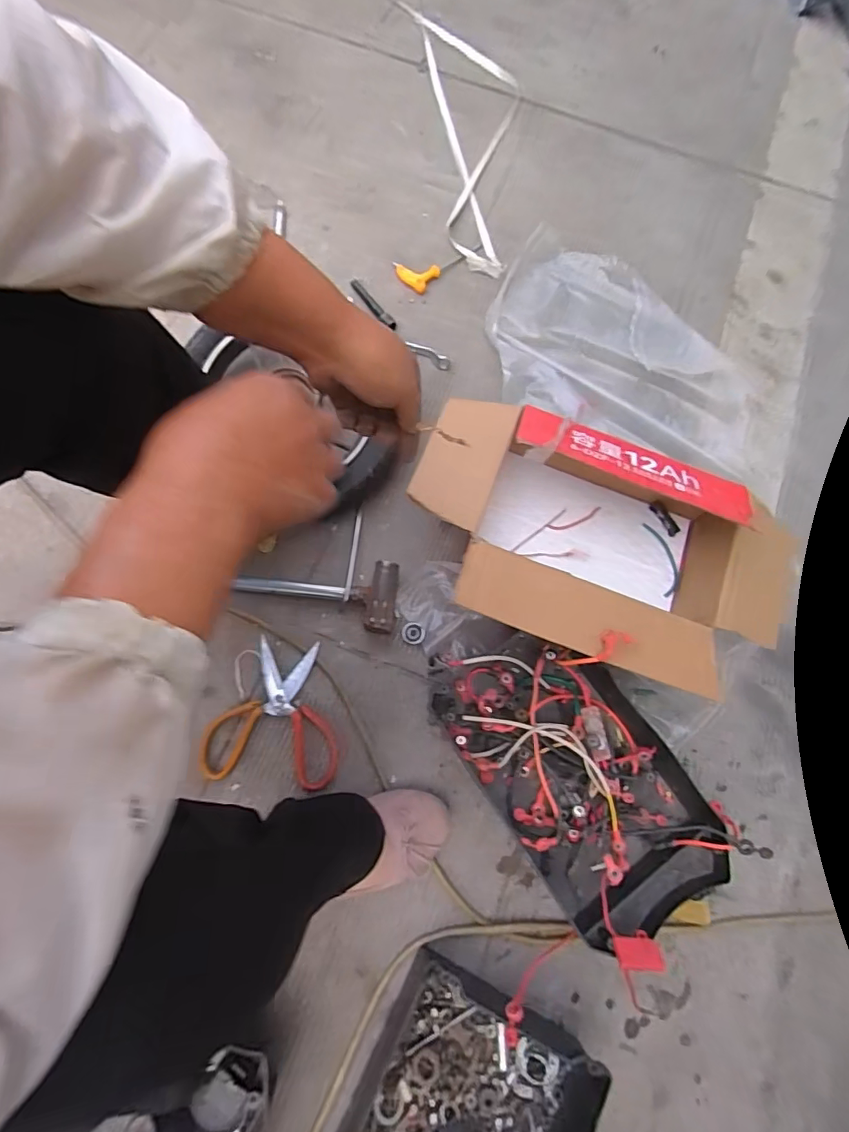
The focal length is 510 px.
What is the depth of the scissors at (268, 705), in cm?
67.7
